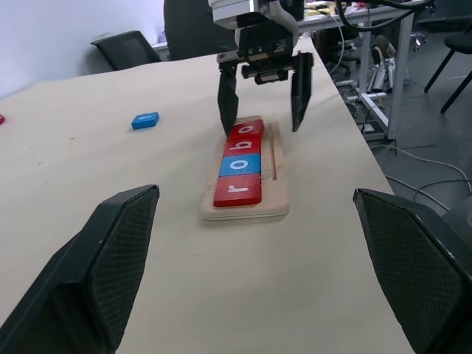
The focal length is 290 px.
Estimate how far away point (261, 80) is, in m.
0.30
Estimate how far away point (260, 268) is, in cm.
17.0
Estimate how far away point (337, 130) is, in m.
0.30
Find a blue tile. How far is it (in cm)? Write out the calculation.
Pixel: (243, 164)
Edges: (220, 167), (260, 162)
Apparent size = sqrt((260 - 220)**2 + (167 - 162)**2) = 40 px
Physical size ~ 3.4 cm
Depth = focal length * physical size / apparent size = 290 * 3.4 / 40 = 24.6 cm
